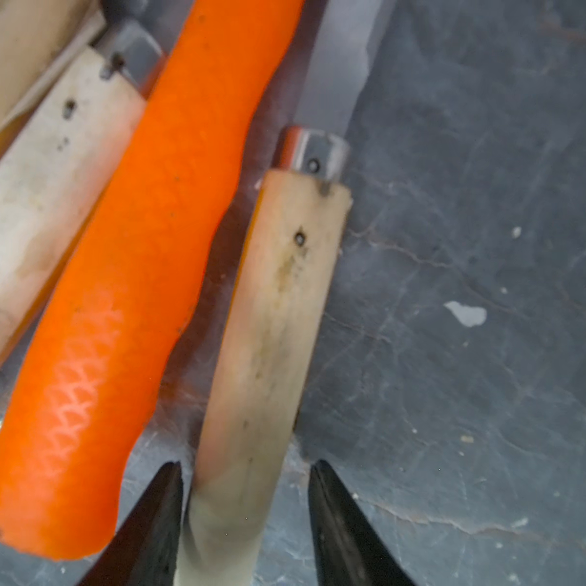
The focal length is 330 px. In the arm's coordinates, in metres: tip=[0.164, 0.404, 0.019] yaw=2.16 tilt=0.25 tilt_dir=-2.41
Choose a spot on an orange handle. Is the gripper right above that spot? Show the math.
Orange handle: pixel (126, 294)
Going straight down, the gripper lands at: (248, 480)
Error right in the picture ≈ -0.023 m
Error up in the picture ≈ 0.056 m
Picture right, in the arm's axes = (cos(yaw), sin(yaw)) = (cos(2.16), sin(2.16)) = (-0.556, 0.831)
Picture up, in the arm's axes = (-sin(yaw), cos(yaw)) = (-0.831, -0.556)
Move = error right × picture right + error up × picture up = -0.023 × (-0.556, 0.831) + 0.056 × (-0.831, -0.556) = (-0.034, -0.050) m
New position = tip + move = (0.164, 0.404) + (-0.034, -0.050) = (0.130, 0.354) m
Distance to move = √((-0.034)² + (-0.050)²) = 0.060 m
Lined up (within 0.02 m)? 0.060 ≥ 0.02, so no
